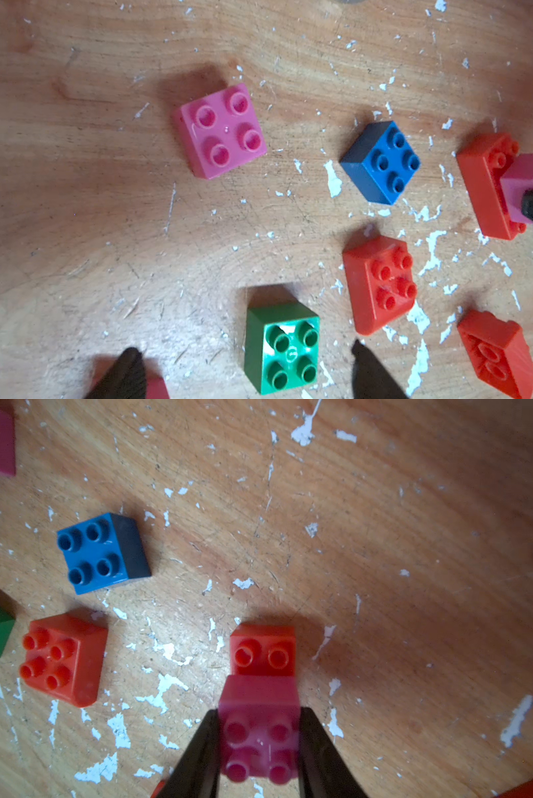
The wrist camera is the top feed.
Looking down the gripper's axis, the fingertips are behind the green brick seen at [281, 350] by 4.4 cm.
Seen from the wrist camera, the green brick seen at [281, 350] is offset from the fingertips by 1.9 cm to the right.
